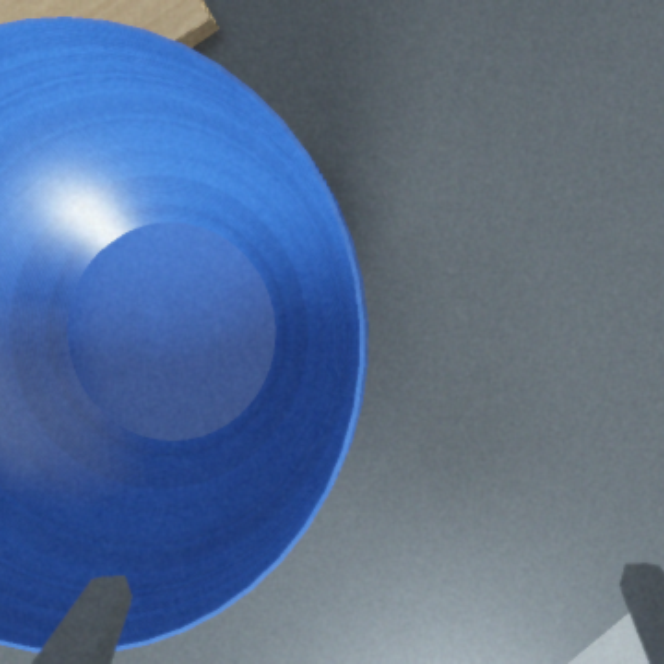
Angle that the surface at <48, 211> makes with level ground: 46°
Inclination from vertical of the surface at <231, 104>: 15°
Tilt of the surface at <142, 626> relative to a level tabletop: 86°
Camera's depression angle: 79°
